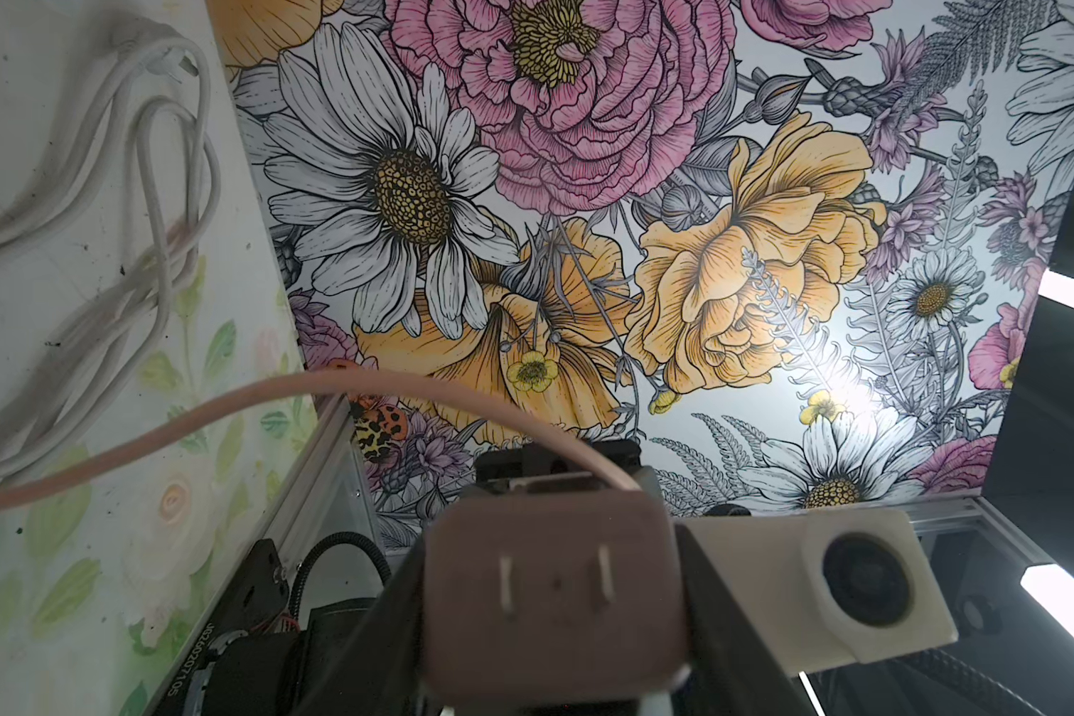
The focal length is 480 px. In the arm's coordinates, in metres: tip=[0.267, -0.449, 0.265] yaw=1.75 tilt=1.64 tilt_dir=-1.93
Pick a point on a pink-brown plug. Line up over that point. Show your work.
Pink-brown plug: pixel (555, 598)
Going straight down, the gripper lands: left of the picture
Offset right in the picture: about 0.007 m
Offset up in the picture: about -0.021 m
Picture right, in the arm's axes = (cos(yaw), sin(yaw)) = (cos(1.75), sin(1.75)) = (-0.178, 0.984)
Picture up, in the arm's axes = (-sin(yaw), cos(yaw)) = (-0.984, -0.178)
Move = offset right * picture right + offset up * picture up = 0.007 * (-0.178, 0.984) + (-0.021) * (-0.984, -0.178) = (0.019, 0.011) m
New position = tip + move = (0.267, -0.449) + (0.019, 0.011) = (0.286, -0.438) m
Length of the move = sqrt(0.019^2 + 0.011^2) = 0.022 m
Lined up before moving (within 0.02 m)? 0.022 >= 0.02, so no
